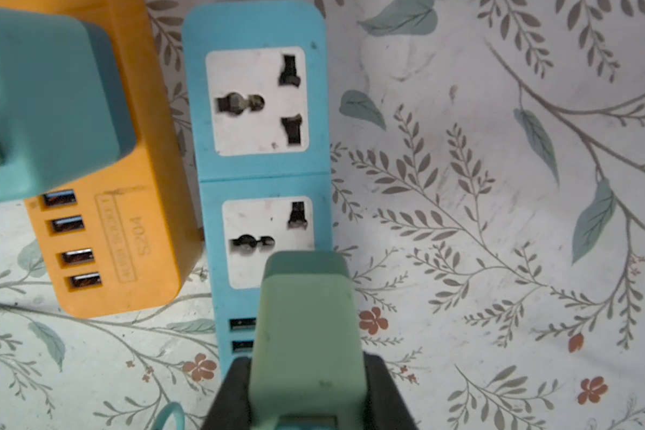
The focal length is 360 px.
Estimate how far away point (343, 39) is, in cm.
15.2
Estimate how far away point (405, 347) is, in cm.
18.7
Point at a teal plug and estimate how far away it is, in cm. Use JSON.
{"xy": [11, 79], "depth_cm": 7.9}
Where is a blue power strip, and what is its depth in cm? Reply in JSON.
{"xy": [252, 46], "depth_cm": 12.3}
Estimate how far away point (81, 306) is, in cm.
14.4
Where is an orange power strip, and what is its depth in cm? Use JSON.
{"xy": [119, 254], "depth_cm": 13.9}
